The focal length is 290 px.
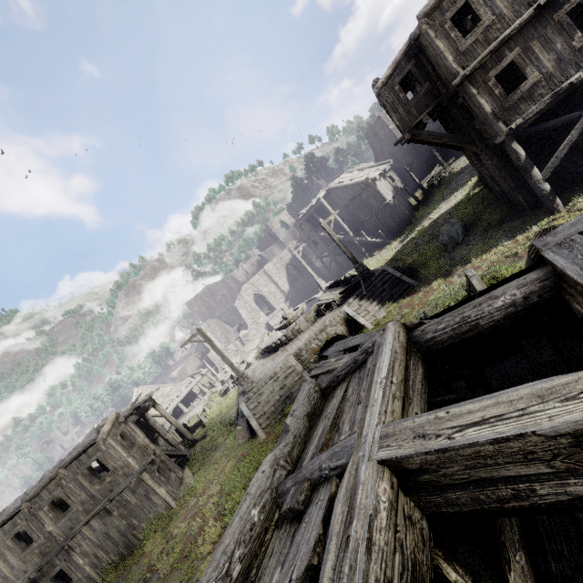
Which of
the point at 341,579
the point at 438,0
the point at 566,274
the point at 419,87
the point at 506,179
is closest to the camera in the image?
the point at 341,579

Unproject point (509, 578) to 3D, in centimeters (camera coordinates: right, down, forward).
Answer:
(274, 361, 366)

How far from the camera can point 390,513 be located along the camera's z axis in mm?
2377

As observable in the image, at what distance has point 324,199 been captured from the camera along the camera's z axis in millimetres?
36938

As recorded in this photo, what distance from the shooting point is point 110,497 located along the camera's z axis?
14.6 meters

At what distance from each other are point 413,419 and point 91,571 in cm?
2024

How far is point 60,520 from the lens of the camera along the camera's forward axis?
14.3 metres

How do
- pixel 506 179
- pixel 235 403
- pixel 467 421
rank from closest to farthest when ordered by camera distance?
pixel 467 421 < pixel 506 179 < pixel 235 403

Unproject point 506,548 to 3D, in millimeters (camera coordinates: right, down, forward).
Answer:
(2888, 3464, 3924)

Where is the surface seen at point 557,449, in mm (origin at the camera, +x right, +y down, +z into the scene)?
(1800, 1067, 1969)

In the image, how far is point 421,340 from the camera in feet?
15.5

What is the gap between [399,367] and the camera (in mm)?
3957

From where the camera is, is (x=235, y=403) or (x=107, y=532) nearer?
(x=107, y=532)

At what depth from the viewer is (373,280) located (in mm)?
17875

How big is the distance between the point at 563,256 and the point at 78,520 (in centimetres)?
2119

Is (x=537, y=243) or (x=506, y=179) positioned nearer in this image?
(x=537, y=243)

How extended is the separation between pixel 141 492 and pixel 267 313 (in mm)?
33220

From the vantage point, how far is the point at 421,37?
12.2 meters

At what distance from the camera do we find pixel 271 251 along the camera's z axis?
69125 mm

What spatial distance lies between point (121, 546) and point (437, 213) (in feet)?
104

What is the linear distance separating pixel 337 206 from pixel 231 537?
3607 cm

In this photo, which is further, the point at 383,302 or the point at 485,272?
the point at 383,302

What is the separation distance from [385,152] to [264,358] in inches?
1440
